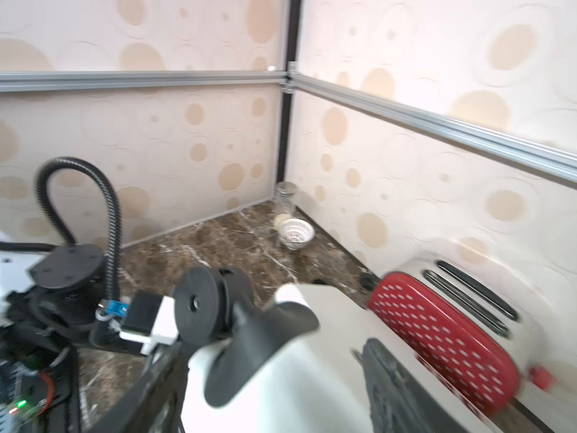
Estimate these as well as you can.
From the viewpoint of this photo, the red dotted toaster at 446,337 is 44.2 centimetres away.
The spot at 467,289 is at a depth of 48.7 centimetres.
From the viewpoint of this photo, the spot at 387,68 is 57.6 centimetres away.
Of the spot at 480,326 and the spot at 52,294, the one farther from the camera is the spot at 480,326.
The 3D distance between the red dotted toaster at 446,337 and the spot at 240,120 comes to 75.5 centimetres.
The distance from the camera to the spot at 240,120 is 80.3 centimetres.
For the spot at 380,72 versus the spot at 526,233, the deeper object is the spot at 380,72.
